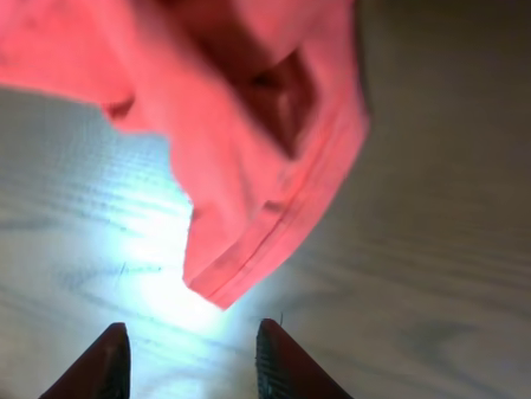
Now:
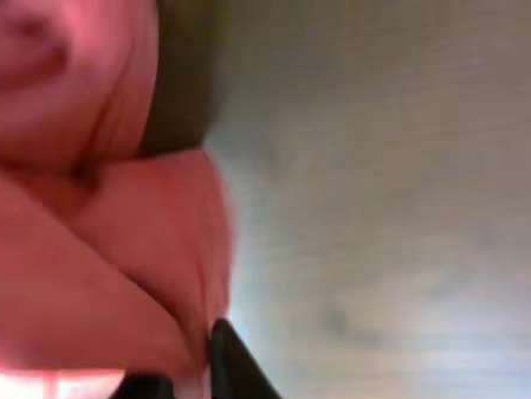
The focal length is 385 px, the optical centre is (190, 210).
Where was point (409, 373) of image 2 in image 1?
out of view
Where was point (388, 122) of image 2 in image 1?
out of view
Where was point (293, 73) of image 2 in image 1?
out of view
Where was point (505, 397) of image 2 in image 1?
out of view
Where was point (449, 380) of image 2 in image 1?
out of view
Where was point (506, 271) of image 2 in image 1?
out of view
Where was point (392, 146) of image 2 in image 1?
out of view
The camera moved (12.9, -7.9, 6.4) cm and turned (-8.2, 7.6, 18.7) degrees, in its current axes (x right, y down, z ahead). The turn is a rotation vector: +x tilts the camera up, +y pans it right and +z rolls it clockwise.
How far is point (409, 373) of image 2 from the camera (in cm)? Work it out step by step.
In image 1: out of view, so can't triangulate
Depth ≈ 21.3 cm
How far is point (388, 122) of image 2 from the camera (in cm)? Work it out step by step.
In image 1: out of view, so can't triangulate
Depth ≈ 13.0 cm
